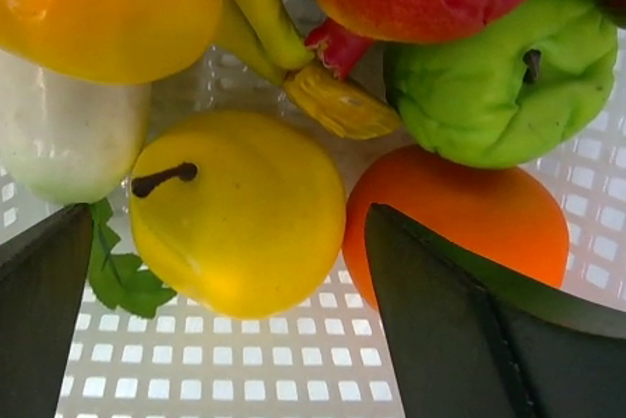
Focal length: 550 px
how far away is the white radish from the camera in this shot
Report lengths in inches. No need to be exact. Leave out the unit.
7

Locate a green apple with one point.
x=506, y=78

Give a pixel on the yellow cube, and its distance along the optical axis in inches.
no yellow cube in this image

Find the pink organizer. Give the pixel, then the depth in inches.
pink organizer not visible

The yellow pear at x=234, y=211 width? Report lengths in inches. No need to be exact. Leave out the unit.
3

